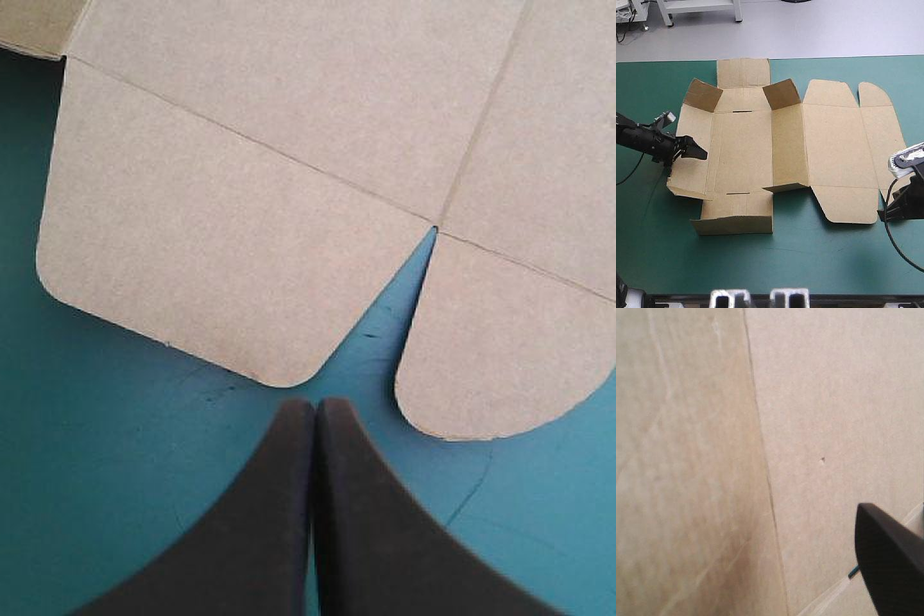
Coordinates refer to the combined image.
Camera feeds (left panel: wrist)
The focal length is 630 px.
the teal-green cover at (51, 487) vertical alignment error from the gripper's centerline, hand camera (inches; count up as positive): -4
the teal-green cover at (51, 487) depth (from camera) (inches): 11
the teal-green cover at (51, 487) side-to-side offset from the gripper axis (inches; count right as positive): -5
